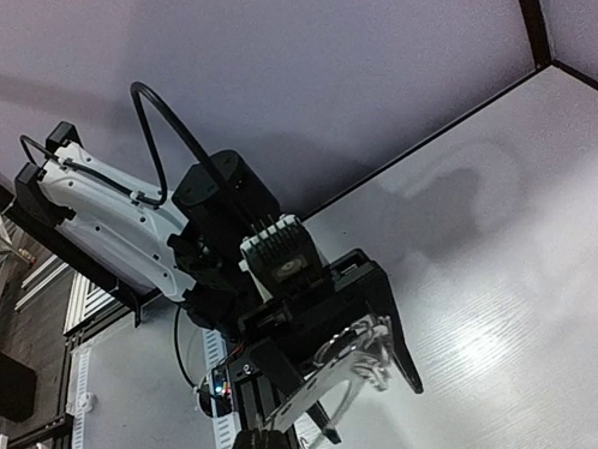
### need distance the surface at x=196, y=430 to the surface at x=592, y=191
Use meters. Format: JSON
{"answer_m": 0.690}

### Between the surface at x=592, y=191 and the surface at x=10, y=131, what's closest to the camera? Format: JSON
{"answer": "surface at x=592, y=191"}

### Distance of the surface at x=376, y=257 from the lens (meters)? Format: JSON
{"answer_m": 0.621}

